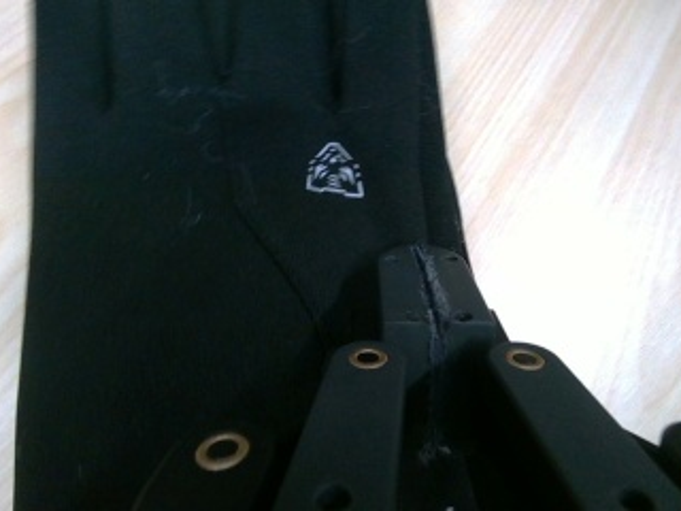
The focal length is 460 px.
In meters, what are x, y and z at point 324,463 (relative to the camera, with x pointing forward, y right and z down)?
(0.052, -0.002, 0.023)

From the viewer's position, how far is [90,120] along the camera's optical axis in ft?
0.37

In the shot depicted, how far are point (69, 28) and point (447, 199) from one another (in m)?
0.11

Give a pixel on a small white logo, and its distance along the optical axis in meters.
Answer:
(337, 171), 0.117 meters

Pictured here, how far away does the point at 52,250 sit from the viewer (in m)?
0.10

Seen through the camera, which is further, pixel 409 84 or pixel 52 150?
pixel 409 84

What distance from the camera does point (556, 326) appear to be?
5.00 inches

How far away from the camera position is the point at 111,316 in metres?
0.10

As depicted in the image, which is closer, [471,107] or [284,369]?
[284,369]

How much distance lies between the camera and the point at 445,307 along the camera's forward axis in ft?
0.27

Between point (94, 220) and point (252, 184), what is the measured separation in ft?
0.11

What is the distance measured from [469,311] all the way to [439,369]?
11 millimetres

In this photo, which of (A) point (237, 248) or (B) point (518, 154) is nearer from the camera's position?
(A) point (237, 248)

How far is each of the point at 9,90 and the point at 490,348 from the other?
0.476 feet

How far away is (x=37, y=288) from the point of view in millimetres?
99

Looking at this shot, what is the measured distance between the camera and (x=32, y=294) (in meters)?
0.10

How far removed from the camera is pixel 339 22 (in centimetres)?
14.1

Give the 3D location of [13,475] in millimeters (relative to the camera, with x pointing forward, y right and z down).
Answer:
(96, -64, 44)
